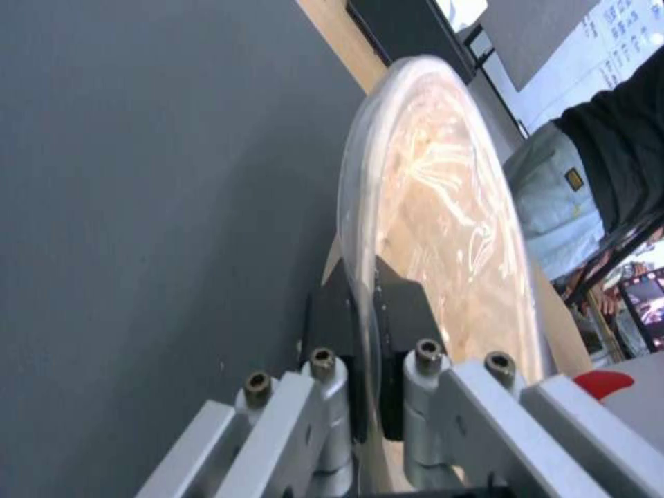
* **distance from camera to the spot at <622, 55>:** 86.6 in
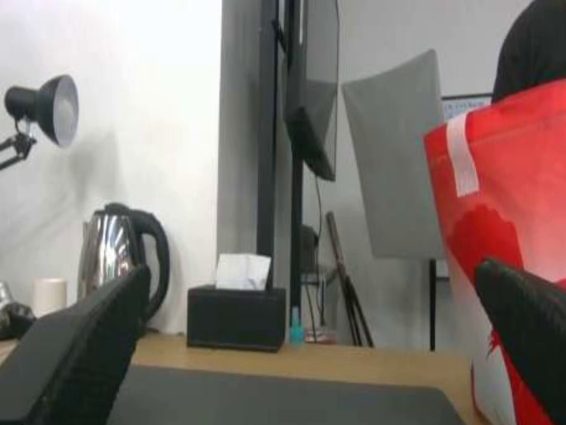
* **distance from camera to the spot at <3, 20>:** 44.8 in
